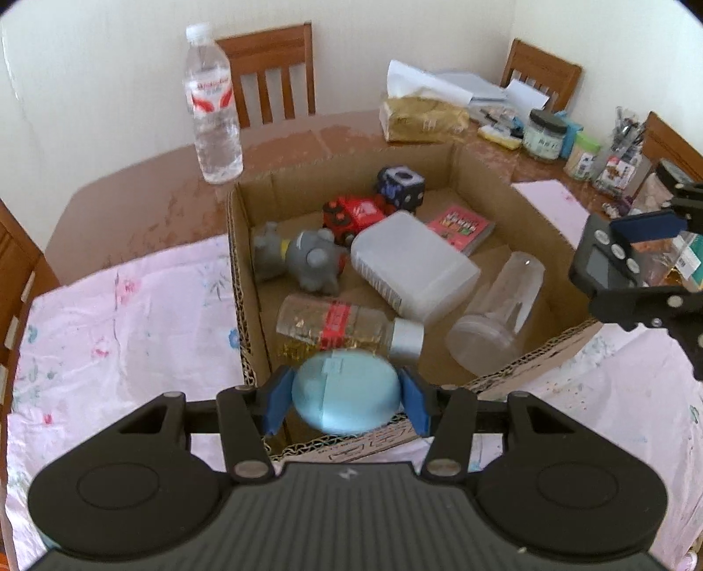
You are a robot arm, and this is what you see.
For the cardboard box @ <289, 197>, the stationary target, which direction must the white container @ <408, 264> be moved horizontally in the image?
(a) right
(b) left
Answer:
(b) left
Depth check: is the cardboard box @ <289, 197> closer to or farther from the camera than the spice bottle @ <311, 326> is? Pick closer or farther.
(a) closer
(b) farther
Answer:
(b) farther
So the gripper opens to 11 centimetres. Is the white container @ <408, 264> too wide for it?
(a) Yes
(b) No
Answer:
(b) No
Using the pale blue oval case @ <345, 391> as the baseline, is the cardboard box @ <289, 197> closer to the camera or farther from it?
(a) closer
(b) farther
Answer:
(b) farther
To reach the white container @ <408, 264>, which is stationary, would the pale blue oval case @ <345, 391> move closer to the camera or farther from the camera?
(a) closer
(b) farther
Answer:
(b) farther
